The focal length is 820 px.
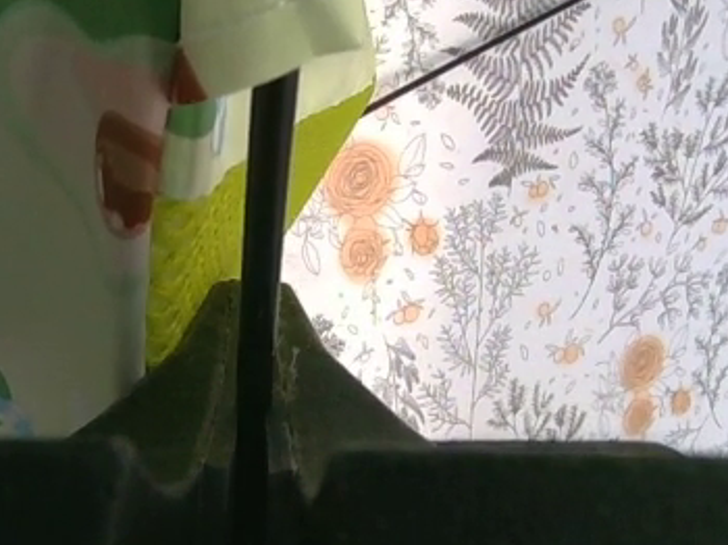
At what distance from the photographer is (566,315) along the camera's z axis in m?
0.54

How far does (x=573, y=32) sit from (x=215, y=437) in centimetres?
44.6

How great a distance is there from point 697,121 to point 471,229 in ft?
0.59

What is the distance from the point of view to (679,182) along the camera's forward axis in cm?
55.4

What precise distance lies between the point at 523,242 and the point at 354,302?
11.5 cm

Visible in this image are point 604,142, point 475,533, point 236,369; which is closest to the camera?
point 475,533

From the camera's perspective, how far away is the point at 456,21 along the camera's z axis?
0.44 m

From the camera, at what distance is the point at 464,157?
0.47 meters

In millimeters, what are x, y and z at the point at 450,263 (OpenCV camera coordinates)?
(49, -6, 484)

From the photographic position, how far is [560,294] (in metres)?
0.53

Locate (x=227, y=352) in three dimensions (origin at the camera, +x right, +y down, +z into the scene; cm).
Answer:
(-1.8, 1.0, 10.8)

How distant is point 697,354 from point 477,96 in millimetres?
277

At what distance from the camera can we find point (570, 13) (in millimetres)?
472

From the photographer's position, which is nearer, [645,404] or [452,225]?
[452,225]

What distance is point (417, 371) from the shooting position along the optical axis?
49.7cm

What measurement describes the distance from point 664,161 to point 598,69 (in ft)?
0.28

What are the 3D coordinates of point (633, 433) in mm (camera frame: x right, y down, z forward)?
(185, 110, 606)

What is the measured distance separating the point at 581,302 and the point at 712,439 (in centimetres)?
19.0

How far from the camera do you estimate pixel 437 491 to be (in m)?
0.04

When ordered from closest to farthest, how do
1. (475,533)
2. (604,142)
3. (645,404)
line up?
(475,533), (604,142), (645,404)

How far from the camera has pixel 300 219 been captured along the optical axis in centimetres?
42.7

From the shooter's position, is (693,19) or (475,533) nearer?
(475,533)

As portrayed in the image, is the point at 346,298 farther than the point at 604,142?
No
